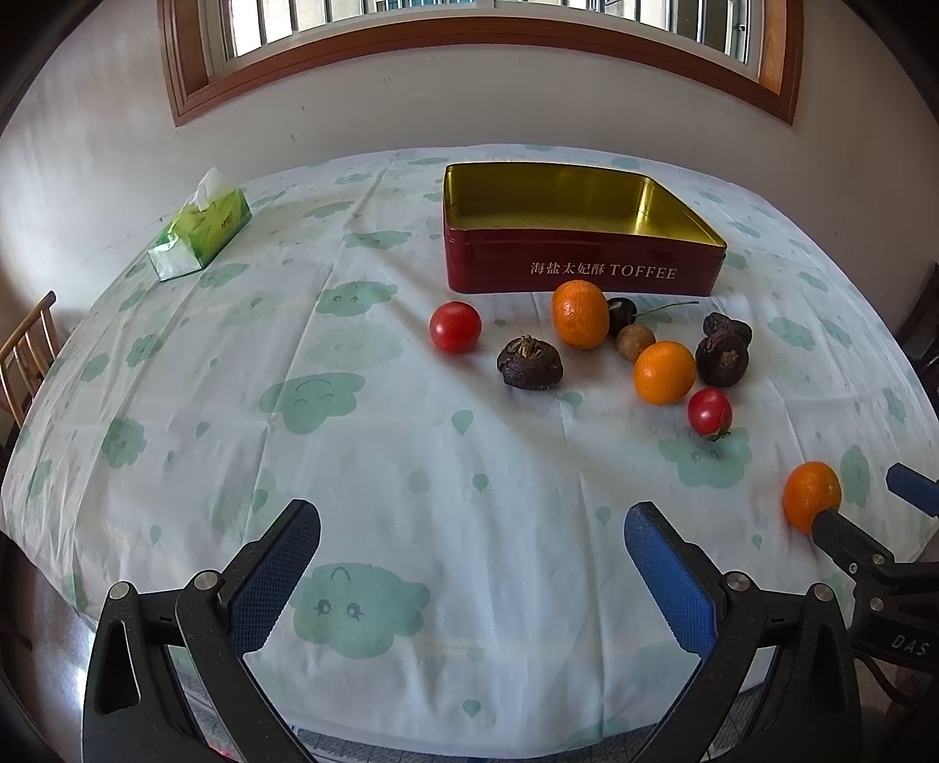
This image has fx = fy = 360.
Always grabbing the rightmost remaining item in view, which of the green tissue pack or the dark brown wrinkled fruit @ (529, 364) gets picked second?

the green tissue pack

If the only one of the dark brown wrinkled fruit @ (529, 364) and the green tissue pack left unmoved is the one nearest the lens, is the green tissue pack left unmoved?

no

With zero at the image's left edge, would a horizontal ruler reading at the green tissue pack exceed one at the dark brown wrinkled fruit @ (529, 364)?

no

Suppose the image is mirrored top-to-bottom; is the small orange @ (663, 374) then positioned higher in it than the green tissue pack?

yes

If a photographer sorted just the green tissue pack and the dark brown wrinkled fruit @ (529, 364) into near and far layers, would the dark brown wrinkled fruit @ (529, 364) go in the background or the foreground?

the foreground

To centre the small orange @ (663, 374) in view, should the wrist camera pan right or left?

right

